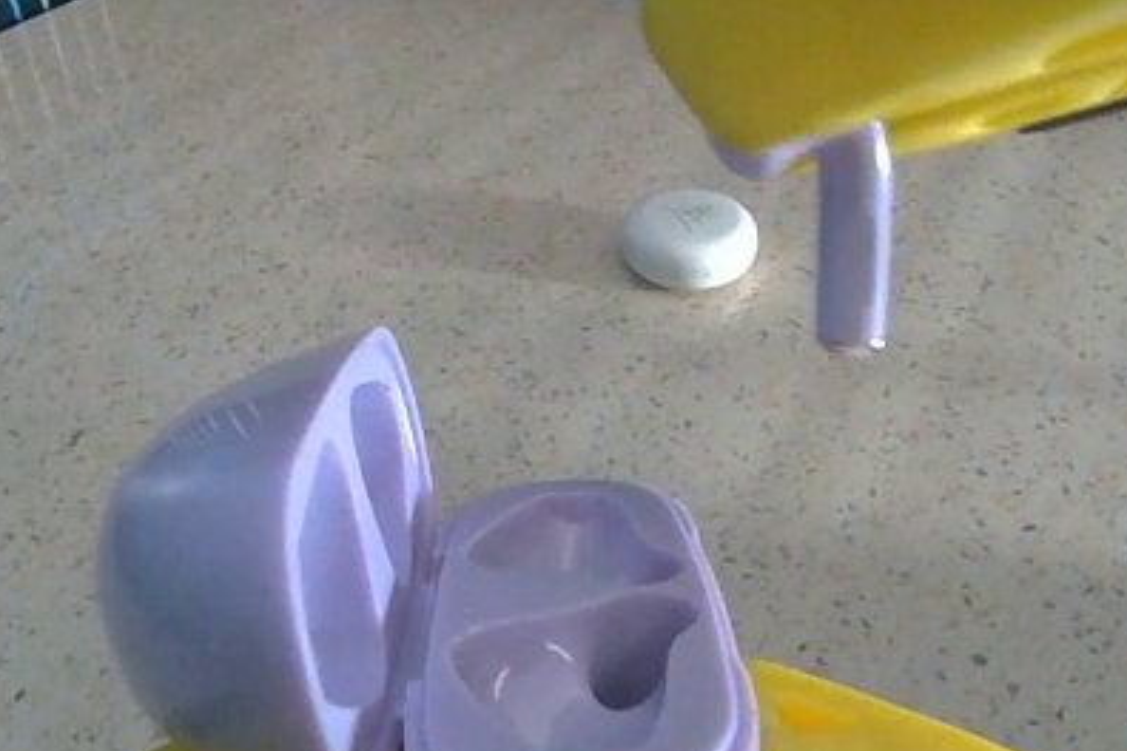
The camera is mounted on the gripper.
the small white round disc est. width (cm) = 5
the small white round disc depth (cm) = 39
